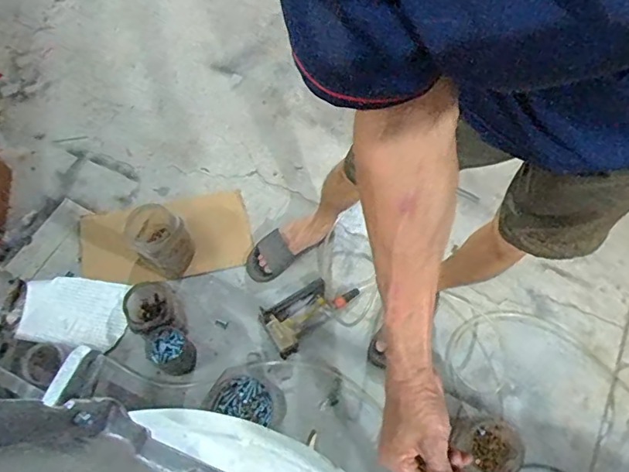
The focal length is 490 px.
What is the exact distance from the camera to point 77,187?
147.3 cm

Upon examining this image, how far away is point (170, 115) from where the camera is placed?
1590 millimetres

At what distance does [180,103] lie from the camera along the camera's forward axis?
1.61 m

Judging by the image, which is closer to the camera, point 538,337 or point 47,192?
point 538,337

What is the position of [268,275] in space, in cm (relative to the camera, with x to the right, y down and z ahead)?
(-12.7, 10.6, 134.0)

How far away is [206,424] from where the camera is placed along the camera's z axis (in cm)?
60.9

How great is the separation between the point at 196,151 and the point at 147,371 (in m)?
0.67

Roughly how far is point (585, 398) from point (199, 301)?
100.5 centimetres

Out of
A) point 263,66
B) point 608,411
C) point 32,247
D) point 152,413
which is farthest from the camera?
point 263,66

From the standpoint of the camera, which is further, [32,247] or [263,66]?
[263,66]

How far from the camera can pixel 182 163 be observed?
150.4cm

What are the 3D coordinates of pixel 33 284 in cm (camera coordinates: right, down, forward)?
(-75.2, 12.9, 131.5)

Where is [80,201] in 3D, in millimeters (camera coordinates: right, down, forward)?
(-684, -100, 1433)

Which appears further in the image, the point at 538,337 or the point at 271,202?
the point at 271,202

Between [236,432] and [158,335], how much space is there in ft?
2.00

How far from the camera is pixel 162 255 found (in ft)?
4.13

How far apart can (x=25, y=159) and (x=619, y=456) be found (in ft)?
5.92

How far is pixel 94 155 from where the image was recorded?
1.55 meters

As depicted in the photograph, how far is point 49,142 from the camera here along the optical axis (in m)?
1.54

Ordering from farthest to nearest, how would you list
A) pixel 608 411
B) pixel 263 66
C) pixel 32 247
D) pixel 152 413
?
pixel 263 66 > pixel 32 247 > pixel 608 411 > pixel 152 413

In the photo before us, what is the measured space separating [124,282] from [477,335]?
955mm

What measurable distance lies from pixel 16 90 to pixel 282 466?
1668mm

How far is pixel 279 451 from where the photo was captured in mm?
596
